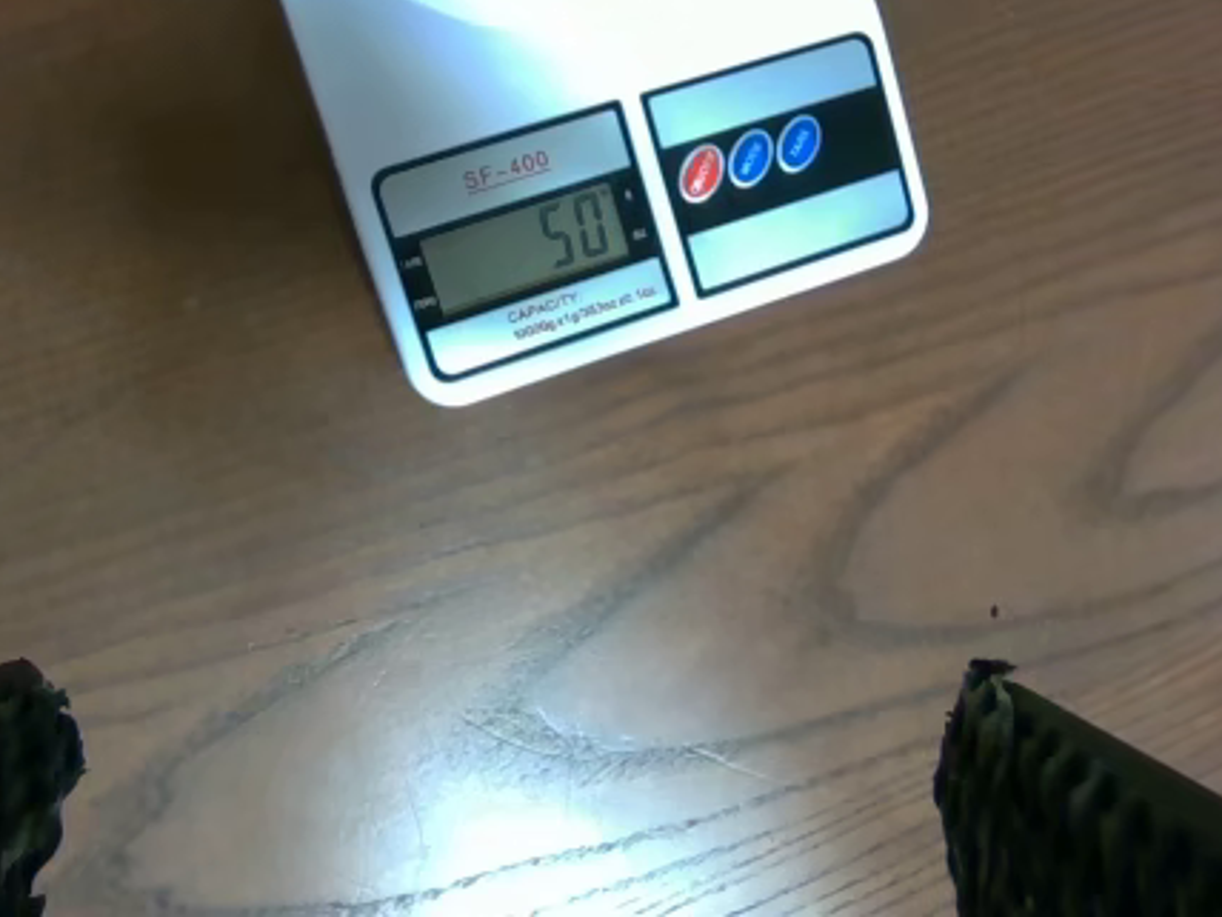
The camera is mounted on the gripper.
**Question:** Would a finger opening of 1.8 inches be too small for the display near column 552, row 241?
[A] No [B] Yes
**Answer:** A

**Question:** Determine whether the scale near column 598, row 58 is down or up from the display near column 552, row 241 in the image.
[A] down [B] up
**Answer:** B

